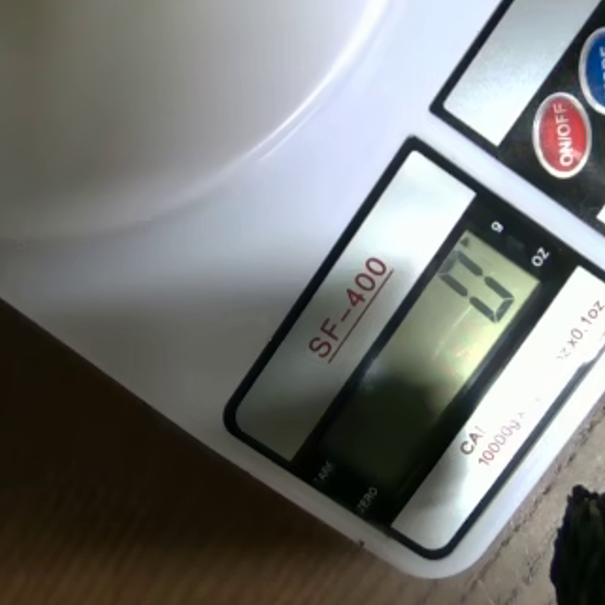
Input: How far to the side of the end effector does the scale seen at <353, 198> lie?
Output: Right by 1.6 cm
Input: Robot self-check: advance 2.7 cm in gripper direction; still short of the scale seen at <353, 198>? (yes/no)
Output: Yes
